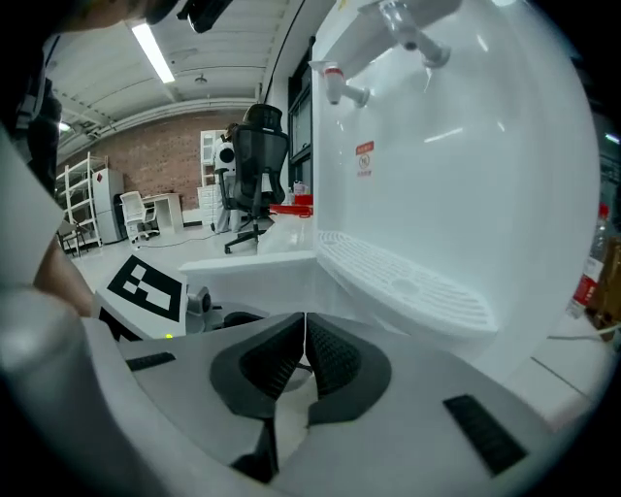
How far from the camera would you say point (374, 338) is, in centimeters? 6.3 cm.
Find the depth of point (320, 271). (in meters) 0.300 m.
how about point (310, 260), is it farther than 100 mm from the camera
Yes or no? Yes.
